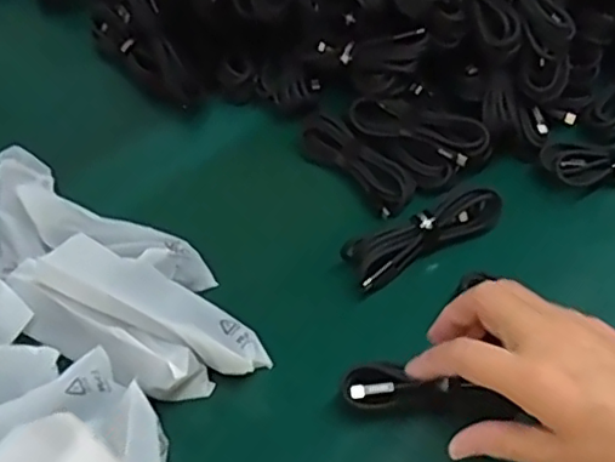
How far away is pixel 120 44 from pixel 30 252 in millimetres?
244

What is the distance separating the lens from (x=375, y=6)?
0.577 metres

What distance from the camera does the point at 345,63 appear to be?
0.601m

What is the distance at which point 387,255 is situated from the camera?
0.496 metres

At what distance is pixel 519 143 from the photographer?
1.809ft

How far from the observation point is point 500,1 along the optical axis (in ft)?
1.789

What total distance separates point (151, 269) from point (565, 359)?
288mm

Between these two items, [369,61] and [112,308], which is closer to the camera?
[112,308]

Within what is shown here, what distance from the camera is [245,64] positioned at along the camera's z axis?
641 millimetres

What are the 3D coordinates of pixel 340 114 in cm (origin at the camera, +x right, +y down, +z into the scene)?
(2.8, -9.2, 59.5)

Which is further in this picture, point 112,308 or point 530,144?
point 530,144

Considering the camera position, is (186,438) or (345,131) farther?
(345,131)

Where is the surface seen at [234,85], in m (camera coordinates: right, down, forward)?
(-0.058, -0.120, 0.633)

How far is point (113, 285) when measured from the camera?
478 millimetres

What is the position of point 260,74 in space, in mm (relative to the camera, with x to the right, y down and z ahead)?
(-38, -132, 647)

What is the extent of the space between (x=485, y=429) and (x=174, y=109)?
414 millimetres

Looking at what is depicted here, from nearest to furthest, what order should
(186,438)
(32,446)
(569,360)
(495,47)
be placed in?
(32,446) < (569,360) < (186,438) < (495,47)

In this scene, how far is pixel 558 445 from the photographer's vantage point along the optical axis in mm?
332

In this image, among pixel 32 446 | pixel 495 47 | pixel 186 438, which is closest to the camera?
pixel 32 446

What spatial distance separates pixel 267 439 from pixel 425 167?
0.765 ft

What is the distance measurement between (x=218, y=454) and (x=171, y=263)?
13.3 centimetres

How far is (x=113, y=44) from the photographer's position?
2.268ft

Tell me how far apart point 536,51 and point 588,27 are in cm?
6.6
